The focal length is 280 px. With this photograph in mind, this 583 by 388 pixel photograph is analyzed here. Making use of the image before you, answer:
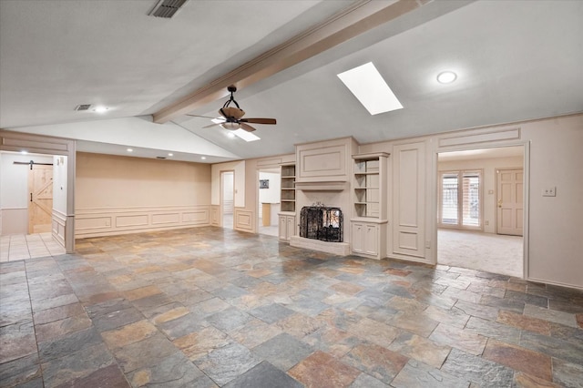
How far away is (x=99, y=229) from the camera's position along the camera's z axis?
8.19m

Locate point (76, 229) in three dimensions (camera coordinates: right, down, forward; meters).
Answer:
(-6.14, 1.03, 7.85)

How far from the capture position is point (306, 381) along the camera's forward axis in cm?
202

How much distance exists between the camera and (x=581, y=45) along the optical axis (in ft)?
9.39

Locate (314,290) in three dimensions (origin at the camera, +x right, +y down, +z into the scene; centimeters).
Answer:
(33, 135, 388)

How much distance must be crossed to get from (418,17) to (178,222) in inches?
374

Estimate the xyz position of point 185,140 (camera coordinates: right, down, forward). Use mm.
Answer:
(-3027, -1520, 7852)

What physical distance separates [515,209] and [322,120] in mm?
7786

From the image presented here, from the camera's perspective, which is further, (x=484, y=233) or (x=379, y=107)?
(x=484, y=233)

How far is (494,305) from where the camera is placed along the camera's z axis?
3402 millimetres

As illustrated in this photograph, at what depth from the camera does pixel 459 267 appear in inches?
201

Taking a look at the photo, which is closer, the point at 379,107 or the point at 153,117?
the point at 379,107

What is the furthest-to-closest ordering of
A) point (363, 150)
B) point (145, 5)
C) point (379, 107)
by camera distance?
point (363, 150), point (379, 107), point (145, 5)

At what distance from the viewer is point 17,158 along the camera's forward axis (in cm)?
825

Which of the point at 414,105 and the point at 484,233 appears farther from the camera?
the point at 484,233

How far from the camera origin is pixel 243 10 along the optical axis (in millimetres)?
2312

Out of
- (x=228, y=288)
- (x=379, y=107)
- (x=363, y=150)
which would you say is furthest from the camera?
(x=363, y=150)

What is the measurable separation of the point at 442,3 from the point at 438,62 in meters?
1.07

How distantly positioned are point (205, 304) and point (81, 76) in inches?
116

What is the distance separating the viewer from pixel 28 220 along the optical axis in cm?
841

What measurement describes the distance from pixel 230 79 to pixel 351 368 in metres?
3.95

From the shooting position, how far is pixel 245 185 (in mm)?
9438

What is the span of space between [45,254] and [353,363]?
676 cm
